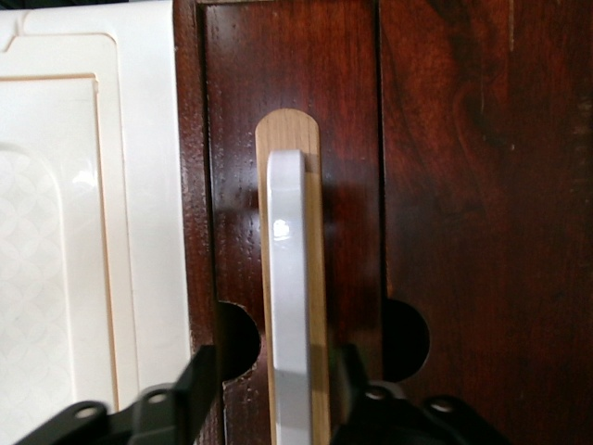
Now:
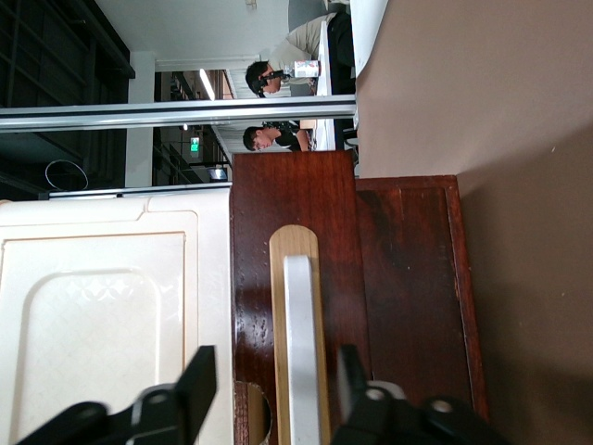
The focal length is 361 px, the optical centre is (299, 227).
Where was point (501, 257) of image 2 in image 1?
out of view
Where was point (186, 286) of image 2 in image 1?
[105, 176]
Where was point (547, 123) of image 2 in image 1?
out of view
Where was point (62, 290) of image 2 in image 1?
out of view
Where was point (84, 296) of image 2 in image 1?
out of view
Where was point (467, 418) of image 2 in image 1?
on the gripper
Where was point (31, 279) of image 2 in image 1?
out of view
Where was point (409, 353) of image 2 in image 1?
[496, 300]
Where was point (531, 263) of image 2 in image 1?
out of view
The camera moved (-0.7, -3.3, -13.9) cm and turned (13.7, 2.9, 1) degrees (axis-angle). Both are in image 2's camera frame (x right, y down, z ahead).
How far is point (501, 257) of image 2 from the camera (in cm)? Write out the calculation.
Same point in image 1: out of view, so can't triangulate
Depth ≈ 26.0 cm
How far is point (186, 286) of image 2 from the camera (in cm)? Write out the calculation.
Same point in image 1: (105, 176)
Lens distortion: small
With the camera's turn undone = (105, 176) rotated by (-13.7, -2.9, -1) degrees = (81, 266)
Parallax in x = 81 - 186 = -105 px
Pixels from centre = 81 - 299 = -218 px
Depth = (focal length · move right - pixels from centre · move ahead) / parallax = (361 · (-0.7) - (-218) · (-13.9)) / (-105) = (-252.7 - 3030.2) / (-105) = -3282.9 / (-105) = 31.3 cm
